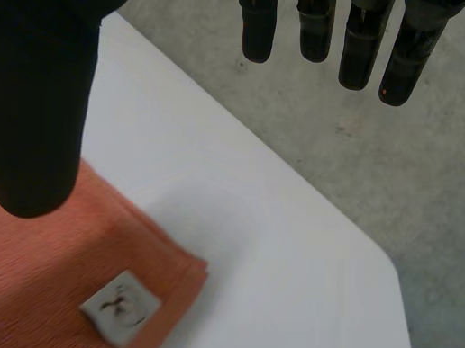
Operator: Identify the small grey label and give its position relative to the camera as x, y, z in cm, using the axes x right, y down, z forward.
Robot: (-7.9, 8.0, 23.1)
